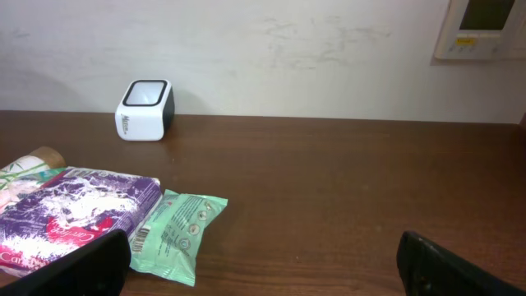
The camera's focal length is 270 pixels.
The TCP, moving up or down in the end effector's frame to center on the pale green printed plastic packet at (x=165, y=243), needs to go 12.0 cm down.
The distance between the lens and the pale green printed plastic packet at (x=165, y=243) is 25.6 cm.
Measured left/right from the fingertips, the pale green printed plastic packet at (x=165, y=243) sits 9.2 cm left.
